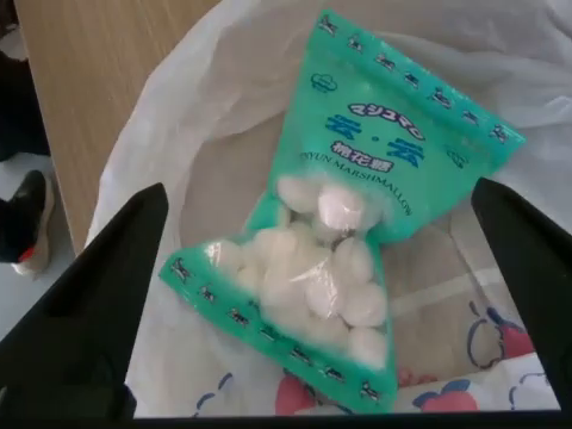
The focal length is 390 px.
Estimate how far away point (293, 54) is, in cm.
21.5
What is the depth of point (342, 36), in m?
0.203
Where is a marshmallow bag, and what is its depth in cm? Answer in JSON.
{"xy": [391, 143], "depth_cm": 20.6}
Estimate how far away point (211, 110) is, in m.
0.222
